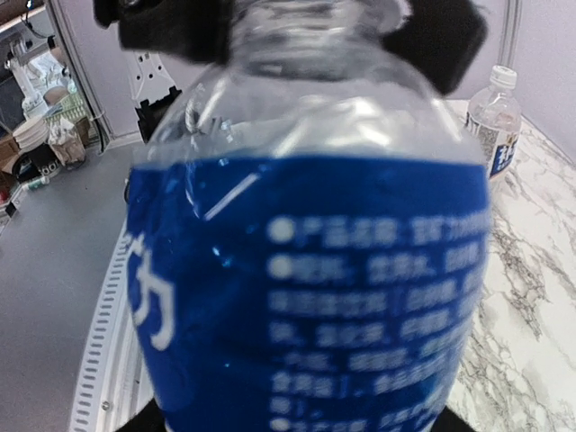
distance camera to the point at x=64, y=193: 21.6 inches
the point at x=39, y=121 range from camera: 21.2 inches
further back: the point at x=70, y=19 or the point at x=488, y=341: the point at x=70, y=19
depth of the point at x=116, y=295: 13.9 inches
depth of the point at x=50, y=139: 21.8 inches
